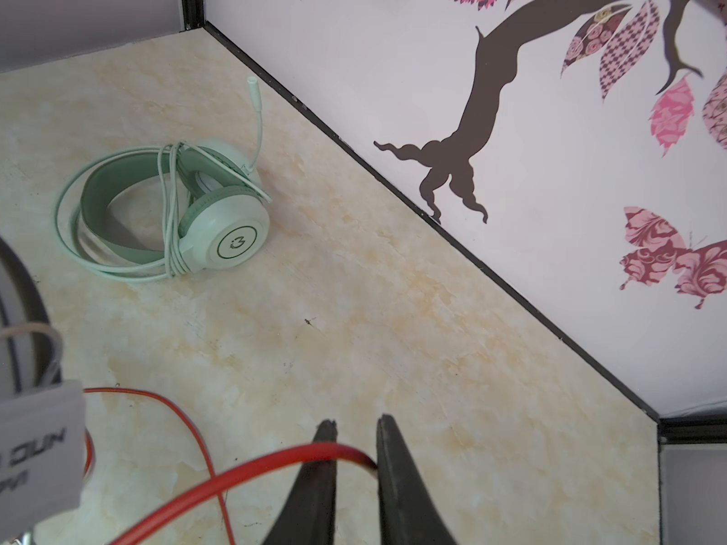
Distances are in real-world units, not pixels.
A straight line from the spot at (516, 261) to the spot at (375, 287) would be 29 cm long.
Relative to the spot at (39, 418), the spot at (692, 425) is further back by 49 cm.
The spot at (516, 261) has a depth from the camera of 58 cm.
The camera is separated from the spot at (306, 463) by 8 cm.
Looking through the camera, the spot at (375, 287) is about 47 cm away.
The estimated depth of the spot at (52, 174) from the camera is 37 cm.
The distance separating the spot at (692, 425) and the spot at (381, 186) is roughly 68 cm.
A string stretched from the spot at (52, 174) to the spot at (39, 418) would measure 46 cm.
